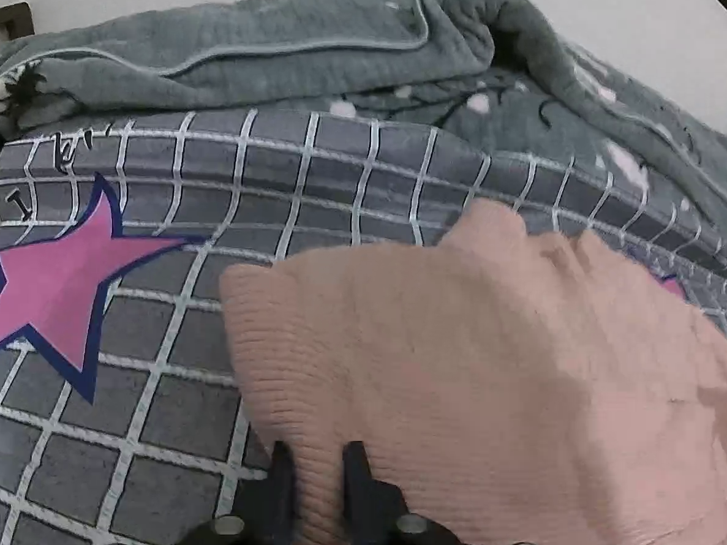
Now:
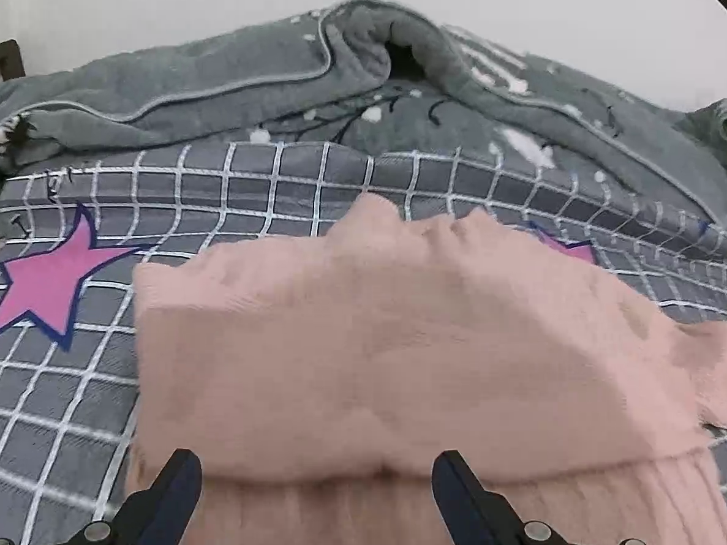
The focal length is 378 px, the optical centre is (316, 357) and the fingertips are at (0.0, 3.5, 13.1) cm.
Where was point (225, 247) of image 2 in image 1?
[323, 250]
